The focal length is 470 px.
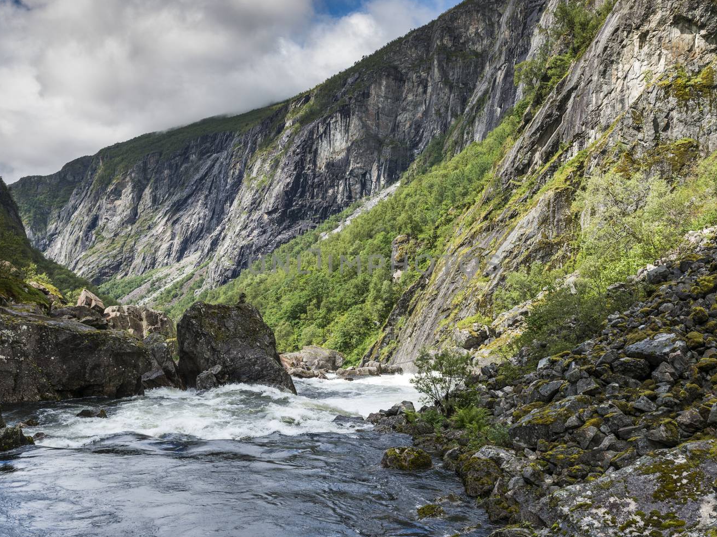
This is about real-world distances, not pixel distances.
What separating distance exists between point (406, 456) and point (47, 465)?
38.2 feet

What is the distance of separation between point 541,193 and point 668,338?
1602 inches

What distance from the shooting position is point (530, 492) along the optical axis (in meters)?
10.9

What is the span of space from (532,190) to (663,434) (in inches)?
1955

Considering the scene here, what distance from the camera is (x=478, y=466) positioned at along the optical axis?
1331 cm

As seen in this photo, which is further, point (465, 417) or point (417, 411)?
point (417, 411)

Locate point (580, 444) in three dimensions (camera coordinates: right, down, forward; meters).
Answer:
(5.63, 4.46, 11.76)

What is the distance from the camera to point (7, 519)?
11101mm

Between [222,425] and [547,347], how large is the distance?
52.3 ft

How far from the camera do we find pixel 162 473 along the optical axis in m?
15.3

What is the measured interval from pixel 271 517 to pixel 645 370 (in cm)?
1109

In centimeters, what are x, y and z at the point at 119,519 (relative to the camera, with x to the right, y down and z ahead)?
(-565, 597, 1141)

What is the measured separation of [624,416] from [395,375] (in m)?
45.1

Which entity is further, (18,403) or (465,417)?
(18,403)

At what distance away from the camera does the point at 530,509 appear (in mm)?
10188

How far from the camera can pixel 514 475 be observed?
39.7ft

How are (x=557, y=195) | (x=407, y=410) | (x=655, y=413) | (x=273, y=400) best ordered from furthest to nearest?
(x=557, y=195) → (x=273, y=400) → (x=407, y=410) → (x=655, y=413)

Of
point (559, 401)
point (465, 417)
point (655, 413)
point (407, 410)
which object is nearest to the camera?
point (655, 413)

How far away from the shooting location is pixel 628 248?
30137 millimetres

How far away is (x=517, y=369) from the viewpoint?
881 inches

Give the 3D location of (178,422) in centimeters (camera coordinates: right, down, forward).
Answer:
(-856, 737, 2277)

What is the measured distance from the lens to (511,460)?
1289cm

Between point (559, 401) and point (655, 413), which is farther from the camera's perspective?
point (559, 401)
